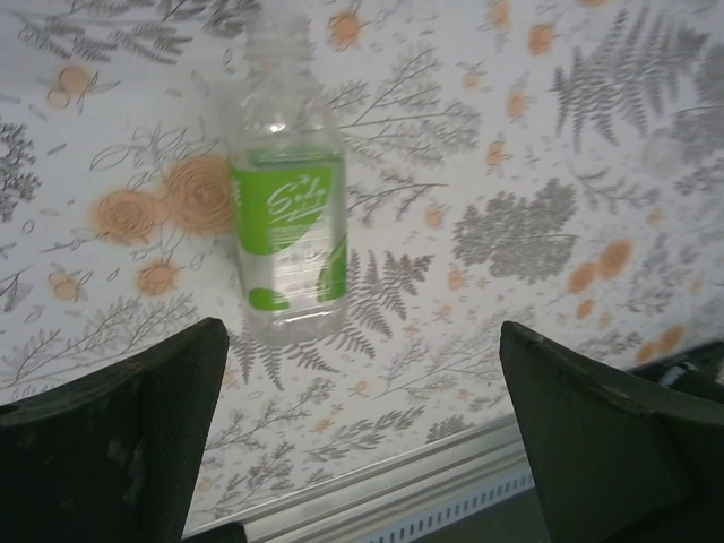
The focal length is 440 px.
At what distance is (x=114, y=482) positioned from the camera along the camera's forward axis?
0.279 feet

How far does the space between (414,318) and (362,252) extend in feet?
0.247

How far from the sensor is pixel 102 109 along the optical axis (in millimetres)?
213

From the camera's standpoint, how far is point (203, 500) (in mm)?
330

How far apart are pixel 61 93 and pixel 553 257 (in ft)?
1.177

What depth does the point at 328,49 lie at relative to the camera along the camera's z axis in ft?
0.797

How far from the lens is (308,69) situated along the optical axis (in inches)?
9.56

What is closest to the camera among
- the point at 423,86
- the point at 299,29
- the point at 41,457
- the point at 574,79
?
the point at 41,457

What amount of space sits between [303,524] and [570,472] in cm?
35.2

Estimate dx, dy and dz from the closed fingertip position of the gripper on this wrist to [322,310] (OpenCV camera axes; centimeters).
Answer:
(-2.0, 0.2, 8.9)

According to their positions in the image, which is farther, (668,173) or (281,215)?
(668,173)

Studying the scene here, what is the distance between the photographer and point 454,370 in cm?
38.4

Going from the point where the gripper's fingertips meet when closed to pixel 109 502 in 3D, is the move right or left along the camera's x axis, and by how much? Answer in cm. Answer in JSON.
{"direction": "left", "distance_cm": 4.8}

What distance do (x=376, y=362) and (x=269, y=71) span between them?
217 mm

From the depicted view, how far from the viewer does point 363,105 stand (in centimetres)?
26.3

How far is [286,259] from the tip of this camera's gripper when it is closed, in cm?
8.1

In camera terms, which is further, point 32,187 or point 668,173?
point 668,173

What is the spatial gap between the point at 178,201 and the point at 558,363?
21.1cm

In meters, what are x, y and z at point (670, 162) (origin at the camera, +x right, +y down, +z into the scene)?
(0.279, -0.098, 0.391)

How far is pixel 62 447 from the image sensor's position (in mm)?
71

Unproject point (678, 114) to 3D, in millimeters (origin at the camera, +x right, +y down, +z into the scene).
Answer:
(272, -134, 372)

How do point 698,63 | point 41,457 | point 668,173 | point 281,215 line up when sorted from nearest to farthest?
point 41,457 < point 281,215 < point 698,63 < point 668,173

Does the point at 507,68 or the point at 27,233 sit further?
the point at 507,68

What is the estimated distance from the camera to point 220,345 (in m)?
0.144

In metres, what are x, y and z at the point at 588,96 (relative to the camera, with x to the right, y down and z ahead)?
(0.172, -0.131, 0.327)

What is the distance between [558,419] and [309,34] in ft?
0.730

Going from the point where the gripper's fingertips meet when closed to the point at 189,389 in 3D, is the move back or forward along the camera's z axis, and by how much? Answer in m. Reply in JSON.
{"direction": "back", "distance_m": 0.030}
